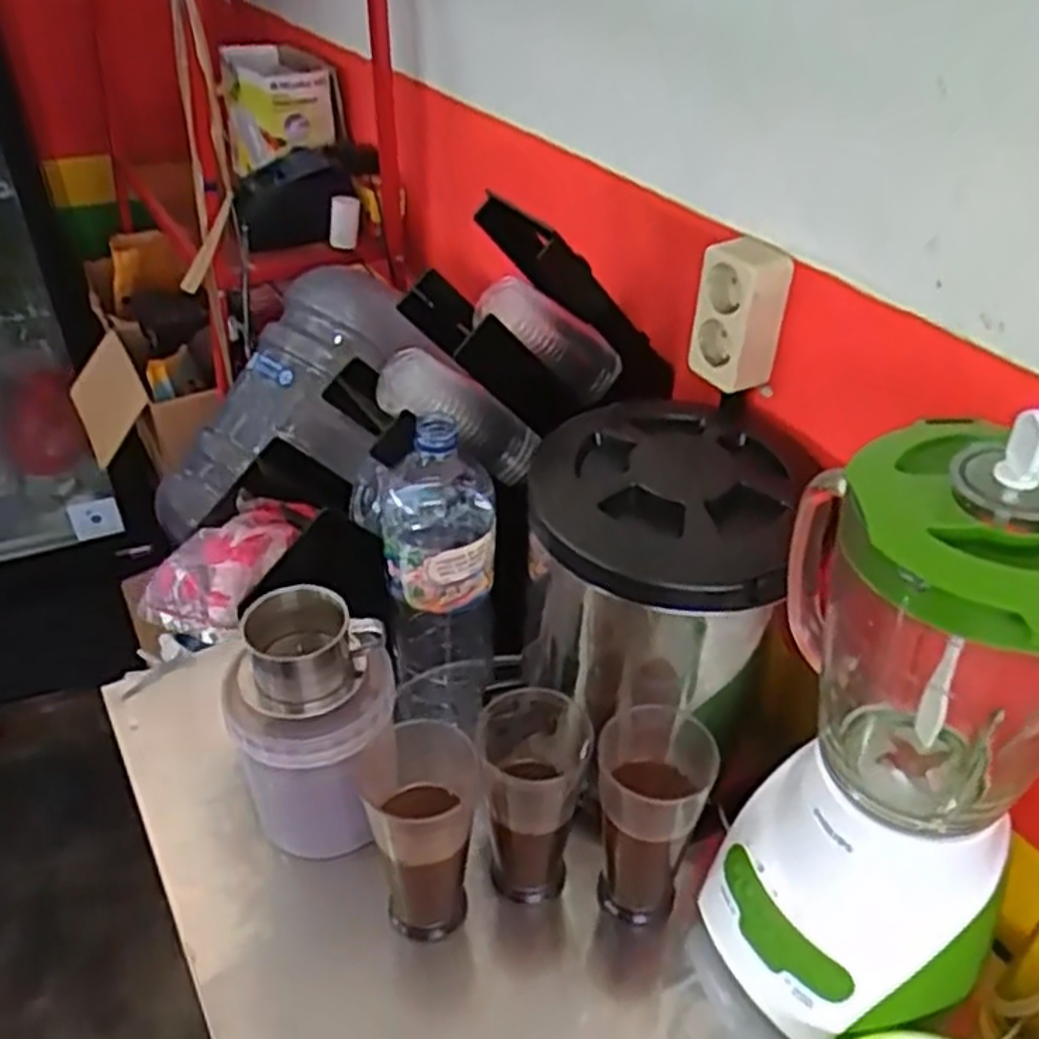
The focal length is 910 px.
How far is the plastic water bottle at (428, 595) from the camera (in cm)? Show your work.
Endpoints: (407, 454), (474, 738)
Physical span ≈ 23.6 cm
Apparent span = √((474 - 407)² + (738 - 454)²) = 292 px
Distance = focal length × physical span / apparent span = 910 × 23.6 / 292 = 73.5 cm
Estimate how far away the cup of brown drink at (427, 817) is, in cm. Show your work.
Endpoints: (421, 720), (421, 940)
Physical span ≈ 15.6 cm
Apparent span = 940 - 720 = 220 px
Distance = focal length × physical span / apparent span = 910 × 15.6 / 220 = 64.5 cm
